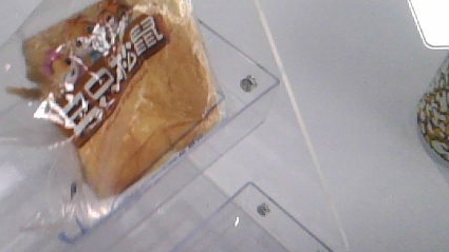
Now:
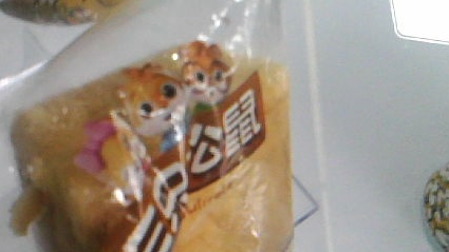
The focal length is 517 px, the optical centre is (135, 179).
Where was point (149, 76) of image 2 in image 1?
moved
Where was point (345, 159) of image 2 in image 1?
[337, 97]
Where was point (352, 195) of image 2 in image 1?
[347, 125]
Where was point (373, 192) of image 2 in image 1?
[367, 120]
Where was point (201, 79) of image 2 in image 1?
moved
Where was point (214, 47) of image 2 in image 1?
moved
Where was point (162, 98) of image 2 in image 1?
moved
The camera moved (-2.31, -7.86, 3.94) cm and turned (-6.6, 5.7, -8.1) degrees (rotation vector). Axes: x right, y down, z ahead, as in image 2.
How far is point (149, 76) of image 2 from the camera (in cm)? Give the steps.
Match in image 1: it moved, so can't triangulate
Depth ≈ 11.7 cm
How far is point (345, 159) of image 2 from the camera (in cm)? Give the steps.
Match in image 1: (337, 97)
Lens distortion: small
With the camera's turn undone = (337, 97) rotated by (6.6, -5.7, 8.1) degrees = (297, 64)
Disparity in y = 64 - 159 = -95 px
Pixels from centre = 64 - 179 = -115 px
Depth = (focal length × move down - pixels from centre × move ahead) / disparity = (517 × (-7.86) - (-115) × 3.94) / (-95) = (-4063.62 - (-453.1)) / (-95) = -3610.52 / (-95) = 38.0 cm
